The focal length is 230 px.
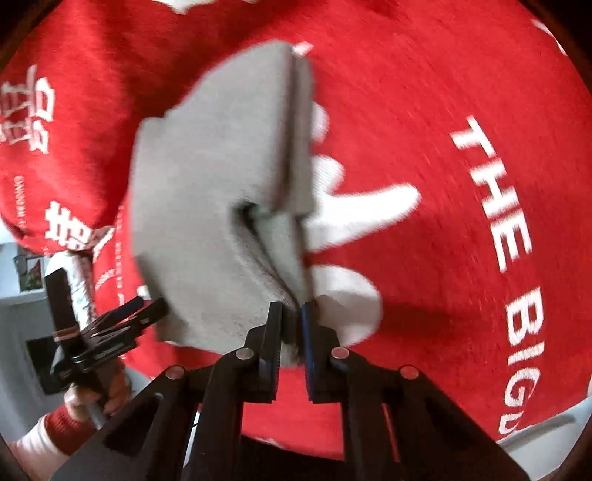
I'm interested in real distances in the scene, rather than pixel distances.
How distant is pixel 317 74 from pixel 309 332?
195mm

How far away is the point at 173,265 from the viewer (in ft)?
0.62

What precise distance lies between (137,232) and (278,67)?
0.23m

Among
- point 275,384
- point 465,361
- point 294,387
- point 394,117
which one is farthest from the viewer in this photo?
point 294,387

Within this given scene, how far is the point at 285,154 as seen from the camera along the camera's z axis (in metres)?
0.14

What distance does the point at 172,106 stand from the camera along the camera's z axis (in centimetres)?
25.9

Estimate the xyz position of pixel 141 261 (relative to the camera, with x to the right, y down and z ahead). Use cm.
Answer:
(-16.9, 1.1, 21.9)

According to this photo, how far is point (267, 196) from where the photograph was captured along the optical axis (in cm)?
13.8

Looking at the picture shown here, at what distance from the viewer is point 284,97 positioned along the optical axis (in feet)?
0.45

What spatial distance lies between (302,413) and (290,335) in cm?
9.1

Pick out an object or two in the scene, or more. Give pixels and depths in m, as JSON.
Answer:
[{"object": "folded grey fabric garment", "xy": [207, 192], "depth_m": 0.162}]

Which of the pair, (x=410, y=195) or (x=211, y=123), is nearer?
(x=410, y=195)

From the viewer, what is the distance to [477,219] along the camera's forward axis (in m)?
0.10

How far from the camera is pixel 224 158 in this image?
0.15 meters

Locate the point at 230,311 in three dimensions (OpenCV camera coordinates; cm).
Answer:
(-4.4, 4.4, 16.1)

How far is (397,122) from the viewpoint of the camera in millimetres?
123

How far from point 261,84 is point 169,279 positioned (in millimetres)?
189

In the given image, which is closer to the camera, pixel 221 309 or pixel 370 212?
pixel 370 212
